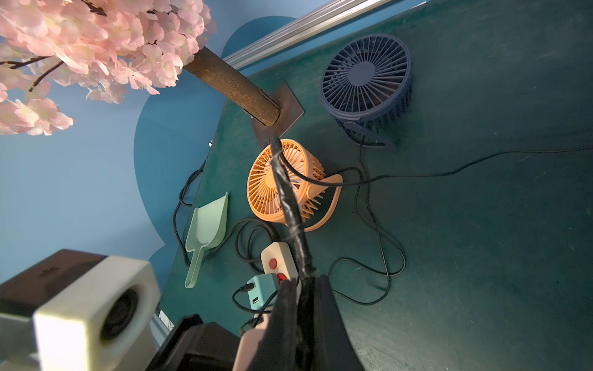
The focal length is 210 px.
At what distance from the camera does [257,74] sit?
679 mm

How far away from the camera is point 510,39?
0.288 m

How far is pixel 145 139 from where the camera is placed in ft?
1.997

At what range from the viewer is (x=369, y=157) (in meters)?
0.356

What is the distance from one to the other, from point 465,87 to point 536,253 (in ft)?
0.707

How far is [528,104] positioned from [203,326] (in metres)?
0.404

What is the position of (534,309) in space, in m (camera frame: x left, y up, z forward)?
(-0.235, -0.124, 0.205)

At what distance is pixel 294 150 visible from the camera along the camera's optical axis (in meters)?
0.333

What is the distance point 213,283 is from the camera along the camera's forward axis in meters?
0.491

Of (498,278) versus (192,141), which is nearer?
(498,278)

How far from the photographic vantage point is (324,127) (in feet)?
1.438

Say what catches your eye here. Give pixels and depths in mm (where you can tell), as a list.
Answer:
- orange desk fan (270, 180)
- teal adapter (262, 289): 310 mm

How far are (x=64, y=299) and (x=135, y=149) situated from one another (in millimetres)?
641

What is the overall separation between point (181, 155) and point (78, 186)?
251 mm

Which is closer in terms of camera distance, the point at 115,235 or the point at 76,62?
the point at 76,62

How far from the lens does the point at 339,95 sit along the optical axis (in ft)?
1.029

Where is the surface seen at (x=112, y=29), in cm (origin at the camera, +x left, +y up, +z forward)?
(21.4, 15.9, 24.1)

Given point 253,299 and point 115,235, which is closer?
point 253,299
